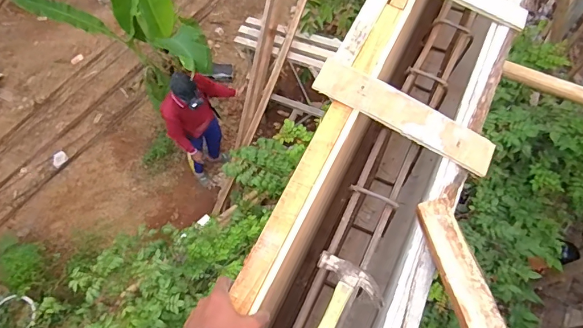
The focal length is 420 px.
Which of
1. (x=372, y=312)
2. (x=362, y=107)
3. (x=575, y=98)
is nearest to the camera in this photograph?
(x=362, y=107)

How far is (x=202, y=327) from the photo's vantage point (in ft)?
1.923

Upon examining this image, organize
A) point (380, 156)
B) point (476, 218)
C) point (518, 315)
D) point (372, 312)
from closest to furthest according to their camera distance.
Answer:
point (372, 312) → point (380, 156) → point (476, 218) → point (518, 315)

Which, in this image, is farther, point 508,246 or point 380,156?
point 508,246

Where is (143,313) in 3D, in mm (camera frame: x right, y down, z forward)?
(-621, 628, 1782)

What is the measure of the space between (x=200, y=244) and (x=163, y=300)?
0.337 meters

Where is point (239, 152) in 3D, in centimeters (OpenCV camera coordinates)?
(-31.2, -7.0, 254.3)

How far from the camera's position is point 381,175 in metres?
1.026

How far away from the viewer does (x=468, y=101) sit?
31.39 inches

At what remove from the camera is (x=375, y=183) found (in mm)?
1023

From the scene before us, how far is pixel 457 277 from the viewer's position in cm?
63.1

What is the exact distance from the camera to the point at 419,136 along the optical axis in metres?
0.742

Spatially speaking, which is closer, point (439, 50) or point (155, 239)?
point (439, 50)

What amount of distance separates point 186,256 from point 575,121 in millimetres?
1883

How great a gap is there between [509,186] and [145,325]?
1737mm

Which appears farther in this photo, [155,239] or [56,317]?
[155,239]

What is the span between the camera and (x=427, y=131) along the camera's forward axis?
2.462 feet

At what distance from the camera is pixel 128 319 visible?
176.0 centimetres

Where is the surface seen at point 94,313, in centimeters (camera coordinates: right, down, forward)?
(-89.3, 67.6, 192.0)

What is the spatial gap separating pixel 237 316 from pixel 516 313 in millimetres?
1952

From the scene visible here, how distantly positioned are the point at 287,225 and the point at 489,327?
0.326 meters

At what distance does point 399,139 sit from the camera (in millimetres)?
1036

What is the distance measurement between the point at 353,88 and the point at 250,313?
1.354ft
